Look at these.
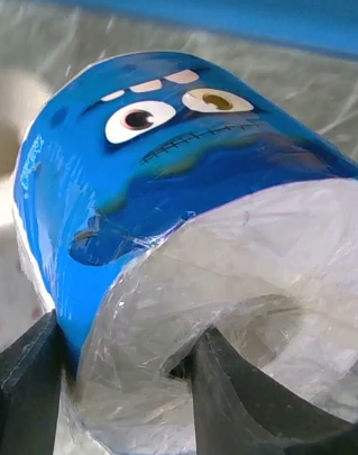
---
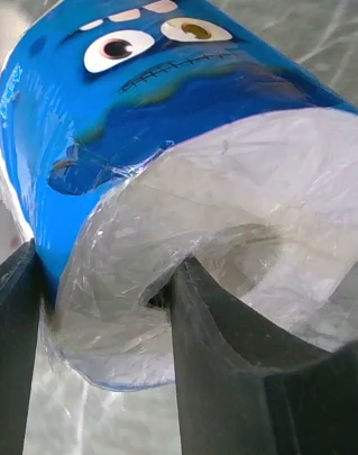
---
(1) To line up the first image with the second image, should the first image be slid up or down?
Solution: Up
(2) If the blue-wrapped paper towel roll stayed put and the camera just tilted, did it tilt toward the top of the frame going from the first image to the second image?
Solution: No
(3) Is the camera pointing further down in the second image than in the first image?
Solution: Yes
